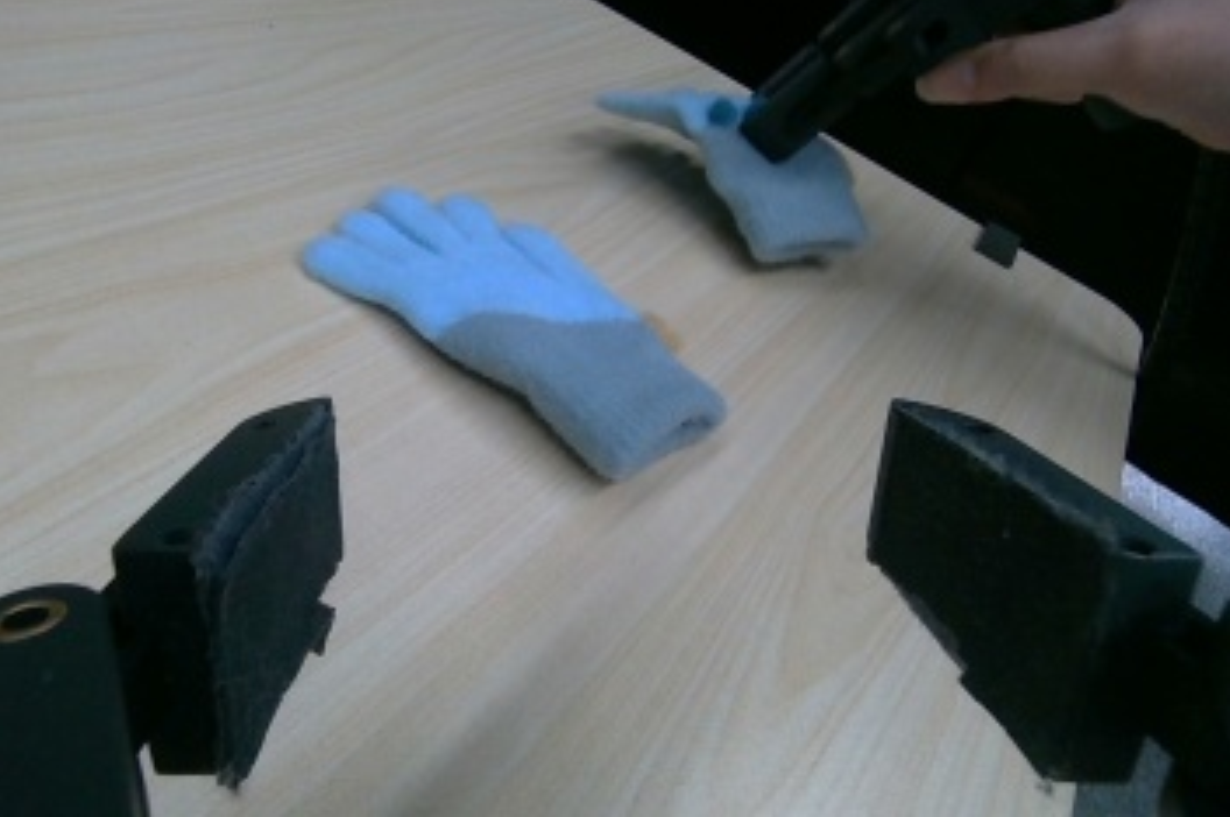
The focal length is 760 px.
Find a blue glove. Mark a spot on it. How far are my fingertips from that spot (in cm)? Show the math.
Where the fingertips would meet: at (606, 448), depth ≈ 11.4 cm
Blue glove: at (476, 277), depth ≈ 23.7 cm
Ahead = object depth − fingertip depth = 23.7 − 11.4 = 12.3 cm
Right of the fingertips ≈ -3.0 cm
Down from the fingertips ≈ -4.5 cm
Straight-line distance = √(ahead² + right² + down²) = √(12.3² + (-3.0)² + (-4.5)²) = 13.4 cm
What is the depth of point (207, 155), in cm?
26.2
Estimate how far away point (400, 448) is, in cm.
19.8
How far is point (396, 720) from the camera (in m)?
0.150
